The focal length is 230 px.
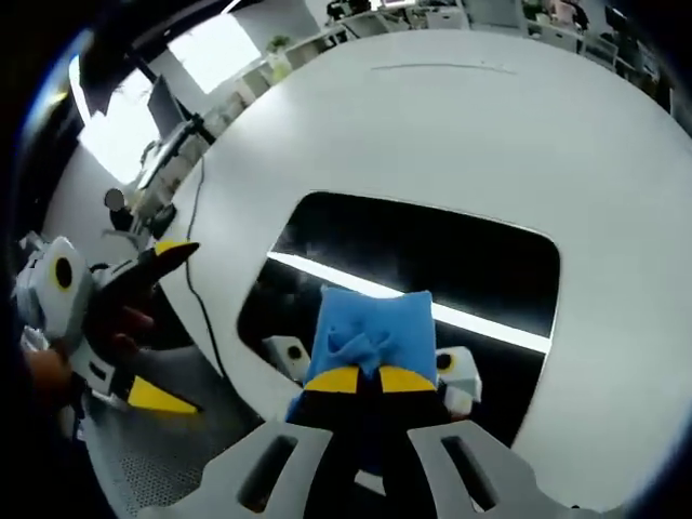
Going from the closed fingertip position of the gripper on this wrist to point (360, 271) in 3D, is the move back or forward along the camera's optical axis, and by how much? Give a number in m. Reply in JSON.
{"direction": "forward", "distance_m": 0.036}

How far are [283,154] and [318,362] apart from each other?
286mm

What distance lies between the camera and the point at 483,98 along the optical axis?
0.21 metres

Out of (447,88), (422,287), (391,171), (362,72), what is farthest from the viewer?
(362,72)

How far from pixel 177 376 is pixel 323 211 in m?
0.21

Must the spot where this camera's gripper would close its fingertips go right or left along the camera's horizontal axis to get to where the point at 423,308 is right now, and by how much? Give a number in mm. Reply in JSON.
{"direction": "right", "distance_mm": 26}

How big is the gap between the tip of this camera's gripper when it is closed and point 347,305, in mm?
36

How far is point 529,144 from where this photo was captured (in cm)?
16.2

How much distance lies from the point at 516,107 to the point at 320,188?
0.28 meters

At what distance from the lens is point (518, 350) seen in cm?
10.4

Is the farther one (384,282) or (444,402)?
(384,282)

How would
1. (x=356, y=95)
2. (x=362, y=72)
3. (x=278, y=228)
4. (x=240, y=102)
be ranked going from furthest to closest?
(x=240, y=102), (x=362, y=72), (x=356, y=95), (x=278, y=228)

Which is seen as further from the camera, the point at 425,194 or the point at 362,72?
the point at 362,72

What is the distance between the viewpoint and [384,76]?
32.1cm

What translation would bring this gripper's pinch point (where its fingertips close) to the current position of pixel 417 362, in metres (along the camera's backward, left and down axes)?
(0.018, -0.020, -0.003)

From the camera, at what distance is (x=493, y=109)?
0.20 metres

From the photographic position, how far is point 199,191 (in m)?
0.38

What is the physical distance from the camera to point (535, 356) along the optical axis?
97mm

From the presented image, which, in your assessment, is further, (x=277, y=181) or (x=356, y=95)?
(x=356, y=95)

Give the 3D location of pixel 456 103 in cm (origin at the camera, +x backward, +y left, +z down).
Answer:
(-22.1, -12.9, -20.9)

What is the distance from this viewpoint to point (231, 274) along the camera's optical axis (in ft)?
0.73

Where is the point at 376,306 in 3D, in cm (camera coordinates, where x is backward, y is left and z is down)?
(-12.7, -1.1, 2.4)

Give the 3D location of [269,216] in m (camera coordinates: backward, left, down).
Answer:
(-0.236, 0.098, -0.053)

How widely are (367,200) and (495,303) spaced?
0.424 feet

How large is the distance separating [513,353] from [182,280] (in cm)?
38.8

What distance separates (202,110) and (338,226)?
16.242 ft

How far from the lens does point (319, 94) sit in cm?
36.7
